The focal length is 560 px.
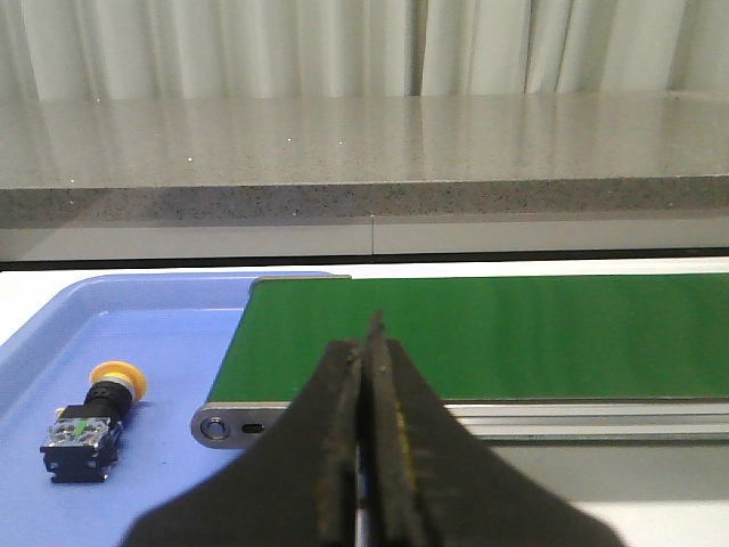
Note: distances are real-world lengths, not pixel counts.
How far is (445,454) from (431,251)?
571 millimetres

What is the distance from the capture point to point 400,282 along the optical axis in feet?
1.432

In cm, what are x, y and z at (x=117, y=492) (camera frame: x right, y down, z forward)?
(-14.9, 14.7, 33.8)

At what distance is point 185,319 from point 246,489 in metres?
0.480

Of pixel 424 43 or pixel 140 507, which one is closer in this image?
pixel 140 507

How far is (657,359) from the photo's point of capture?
335 mm

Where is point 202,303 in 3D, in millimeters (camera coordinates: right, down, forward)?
(-156, 53, 535)

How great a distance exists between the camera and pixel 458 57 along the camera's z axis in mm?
1154

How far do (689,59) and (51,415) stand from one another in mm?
1316

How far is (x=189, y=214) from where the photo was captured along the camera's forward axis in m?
0.609

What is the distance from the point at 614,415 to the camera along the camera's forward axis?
30.4cm

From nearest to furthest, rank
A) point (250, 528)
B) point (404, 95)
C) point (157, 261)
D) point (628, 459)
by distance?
point (250, 528) < point (628, 459) < point (157, 261) < point (404, 95)

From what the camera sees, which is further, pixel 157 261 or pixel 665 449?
pixel 157 261

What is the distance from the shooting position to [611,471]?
1.143 feet

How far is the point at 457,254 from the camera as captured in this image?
642 mm

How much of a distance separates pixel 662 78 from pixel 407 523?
1337 millimetres

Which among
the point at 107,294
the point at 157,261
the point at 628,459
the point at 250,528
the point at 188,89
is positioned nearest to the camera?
the point at 250,528

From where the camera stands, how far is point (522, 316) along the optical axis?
38.6cm

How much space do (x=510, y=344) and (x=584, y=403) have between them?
62mm

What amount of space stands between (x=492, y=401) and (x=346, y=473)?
0.801 ft

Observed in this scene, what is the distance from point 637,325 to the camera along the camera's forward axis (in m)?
0.371

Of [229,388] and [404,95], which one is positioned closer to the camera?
[229,388]

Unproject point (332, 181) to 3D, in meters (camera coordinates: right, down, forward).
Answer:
(-0.036, -0.071, 0.596)
